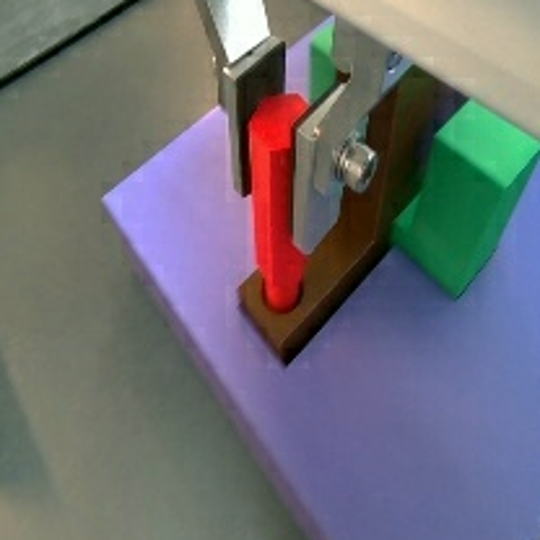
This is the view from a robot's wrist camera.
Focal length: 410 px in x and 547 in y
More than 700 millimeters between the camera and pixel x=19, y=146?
no
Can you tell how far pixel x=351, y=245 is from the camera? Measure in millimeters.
191 millimeters
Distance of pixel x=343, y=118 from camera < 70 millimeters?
no
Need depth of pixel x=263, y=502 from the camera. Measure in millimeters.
204 millimeters
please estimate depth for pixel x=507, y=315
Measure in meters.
0.183 meters
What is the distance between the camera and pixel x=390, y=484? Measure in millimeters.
154 millimeters
